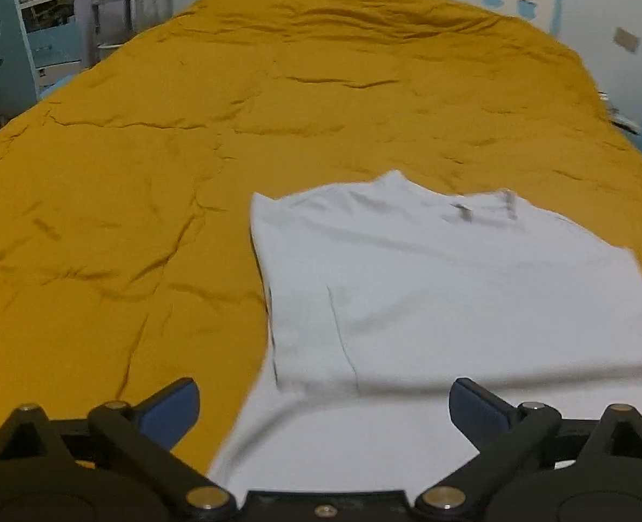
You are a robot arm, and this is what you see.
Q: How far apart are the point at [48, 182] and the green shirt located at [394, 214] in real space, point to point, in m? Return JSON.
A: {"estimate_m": null}
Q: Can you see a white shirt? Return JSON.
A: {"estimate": true}
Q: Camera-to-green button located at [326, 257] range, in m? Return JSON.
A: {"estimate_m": null}
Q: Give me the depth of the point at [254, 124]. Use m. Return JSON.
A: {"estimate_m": 0.560}
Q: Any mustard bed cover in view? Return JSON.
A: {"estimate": true}
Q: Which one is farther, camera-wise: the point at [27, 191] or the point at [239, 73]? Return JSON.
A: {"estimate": "point at [239, 73]"}
